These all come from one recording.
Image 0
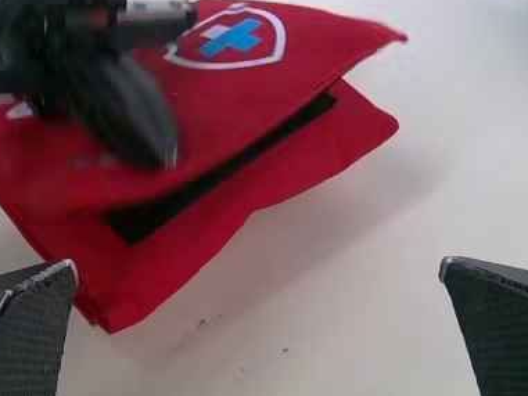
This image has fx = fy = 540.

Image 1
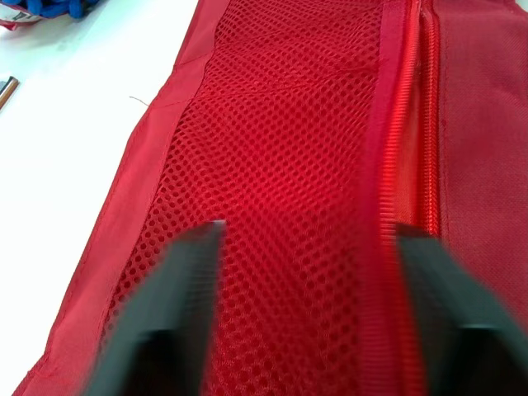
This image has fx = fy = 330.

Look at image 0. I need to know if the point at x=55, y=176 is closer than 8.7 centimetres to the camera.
No.

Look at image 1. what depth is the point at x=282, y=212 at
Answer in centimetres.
12.1

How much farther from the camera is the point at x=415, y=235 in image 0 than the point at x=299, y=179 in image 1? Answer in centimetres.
15.4

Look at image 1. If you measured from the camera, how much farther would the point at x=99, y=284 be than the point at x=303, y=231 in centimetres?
2.1

